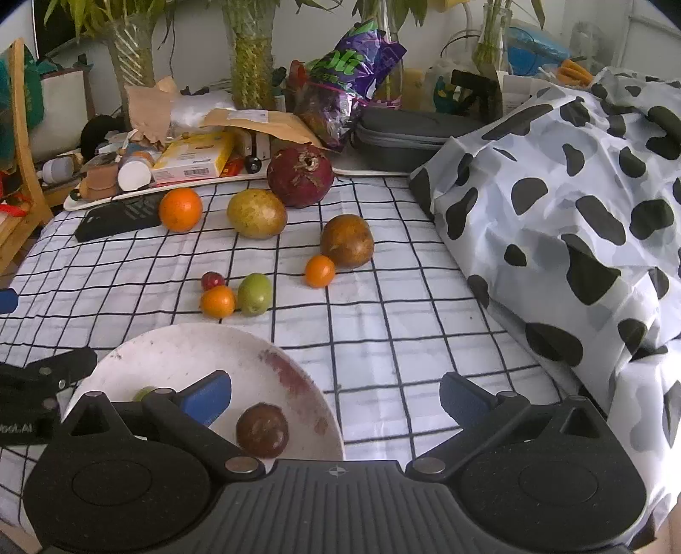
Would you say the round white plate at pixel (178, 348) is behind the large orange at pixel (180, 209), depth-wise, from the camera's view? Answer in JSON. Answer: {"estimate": false}
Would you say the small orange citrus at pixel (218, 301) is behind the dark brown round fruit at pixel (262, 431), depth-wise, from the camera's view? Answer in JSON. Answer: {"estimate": true}
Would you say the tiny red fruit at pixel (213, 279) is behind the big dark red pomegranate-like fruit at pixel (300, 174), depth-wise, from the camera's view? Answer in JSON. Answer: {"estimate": false}
